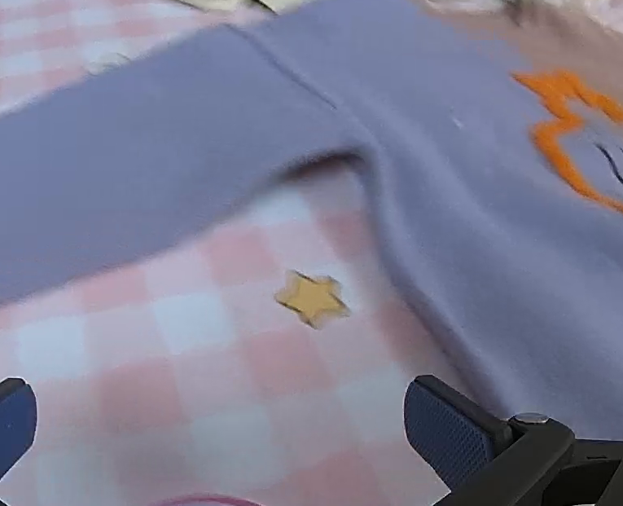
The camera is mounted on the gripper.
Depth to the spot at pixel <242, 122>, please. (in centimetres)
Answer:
around 27 centimetres
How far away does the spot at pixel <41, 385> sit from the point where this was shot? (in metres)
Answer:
around 0.18 metres
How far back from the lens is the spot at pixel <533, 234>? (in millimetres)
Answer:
around 266 millimetres
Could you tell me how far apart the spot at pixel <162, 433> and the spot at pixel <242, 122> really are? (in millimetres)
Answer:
around 150 millimetres
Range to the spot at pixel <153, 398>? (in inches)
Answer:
around 7 inches
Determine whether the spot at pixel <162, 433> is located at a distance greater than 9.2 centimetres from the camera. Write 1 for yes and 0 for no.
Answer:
1
